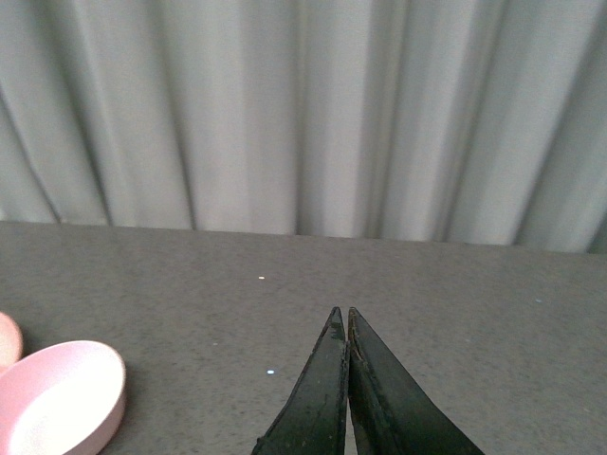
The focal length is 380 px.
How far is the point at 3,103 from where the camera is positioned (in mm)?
525

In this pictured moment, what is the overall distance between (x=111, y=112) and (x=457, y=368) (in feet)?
1.778

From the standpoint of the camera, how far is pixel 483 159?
1.909 feet

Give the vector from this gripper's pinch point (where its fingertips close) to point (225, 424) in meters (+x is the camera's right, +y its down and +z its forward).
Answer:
(-0.082, 0.159, 0.254)

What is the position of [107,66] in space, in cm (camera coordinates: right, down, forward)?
(-25.1, -21.1, 47.8)

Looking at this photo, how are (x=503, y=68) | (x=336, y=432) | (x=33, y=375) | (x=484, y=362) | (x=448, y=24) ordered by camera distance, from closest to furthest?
(x=336, y=432)
(x=33, y=375)
(x=484, y=362)
(x=448, y=24)
(x=503, y=68)

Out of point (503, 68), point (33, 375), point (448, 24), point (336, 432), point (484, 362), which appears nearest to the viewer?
point (336, 432)

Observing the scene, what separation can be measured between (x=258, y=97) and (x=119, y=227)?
331mm

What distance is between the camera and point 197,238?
24.15 inches

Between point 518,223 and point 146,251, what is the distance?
596 mm

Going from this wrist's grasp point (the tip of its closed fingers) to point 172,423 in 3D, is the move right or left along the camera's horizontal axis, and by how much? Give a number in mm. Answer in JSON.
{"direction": "left", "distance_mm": 133}

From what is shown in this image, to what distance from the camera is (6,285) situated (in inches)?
20.27

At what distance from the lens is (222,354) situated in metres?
0.423

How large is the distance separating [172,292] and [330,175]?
0.940ft

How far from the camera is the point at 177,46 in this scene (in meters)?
0.488

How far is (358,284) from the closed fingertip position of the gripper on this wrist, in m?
0.432

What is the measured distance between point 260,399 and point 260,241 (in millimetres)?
280

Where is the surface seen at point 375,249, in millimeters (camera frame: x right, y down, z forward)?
(112, 28, 598)

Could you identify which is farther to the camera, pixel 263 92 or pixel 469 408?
pixel 263 92

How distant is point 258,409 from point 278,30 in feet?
1.433

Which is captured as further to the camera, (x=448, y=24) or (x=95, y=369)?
(x=448, y=24)

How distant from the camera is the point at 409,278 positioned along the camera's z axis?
539 mm

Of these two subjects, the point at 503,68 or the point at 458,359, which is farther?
the point at 503,68

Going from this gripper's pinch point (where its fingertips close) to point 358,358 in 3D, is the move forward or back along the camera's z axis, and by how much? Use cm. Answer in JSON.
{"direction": "back", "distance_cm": 2.1}

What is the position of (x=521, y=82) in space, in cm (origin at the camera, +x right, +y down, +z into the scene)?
(29.3, -20.2, 50.5)

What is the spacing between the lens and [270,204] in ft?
1.985

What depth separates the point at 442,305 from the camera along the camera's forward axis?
49.3 cm
